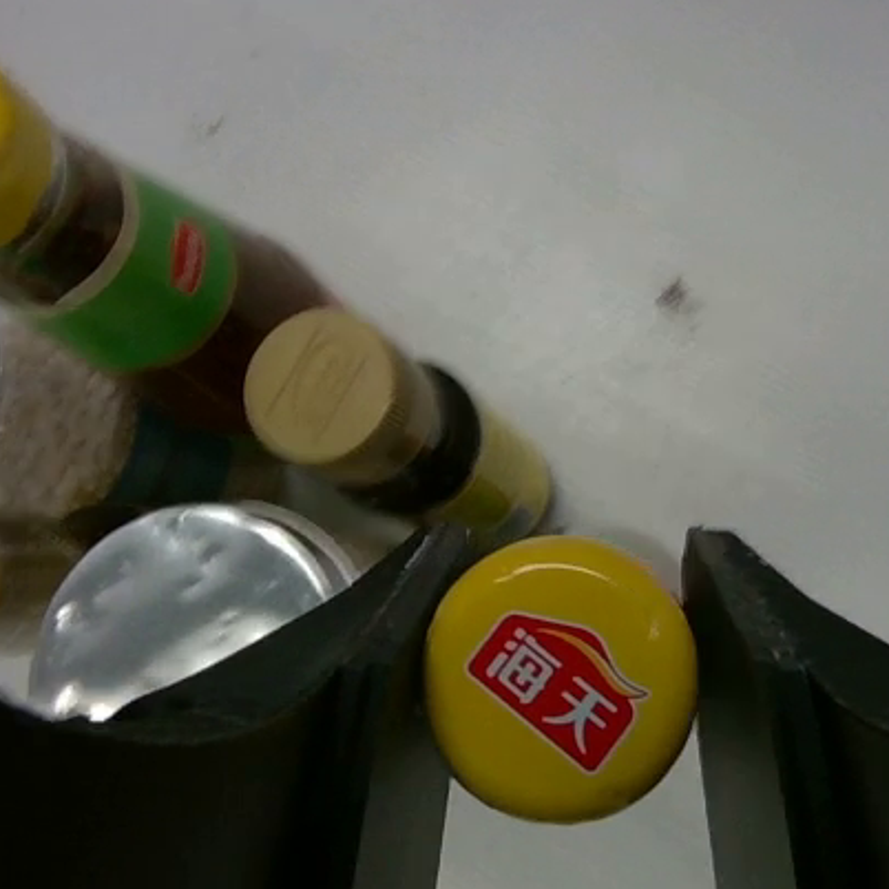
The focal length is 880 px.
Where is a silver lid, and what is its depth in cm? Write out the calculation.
Position in the image: (186, 584)
Edges: (32, 670), (290, 528)
Size in the image = √((290 − 32)² + (670 − 528)²) = 294 px
Physical size ≈ 5.1 cm
Depth = focal length × physical size / size in the image = 880 × 5.1 / 294 = 15.3 cm
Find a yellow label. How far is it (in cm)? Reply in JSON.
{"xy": [505, 496], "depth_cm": 23.3}
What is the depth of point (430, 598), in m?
0.111
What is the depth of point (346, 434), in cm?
15.0
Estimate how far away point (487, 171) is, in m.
0.320
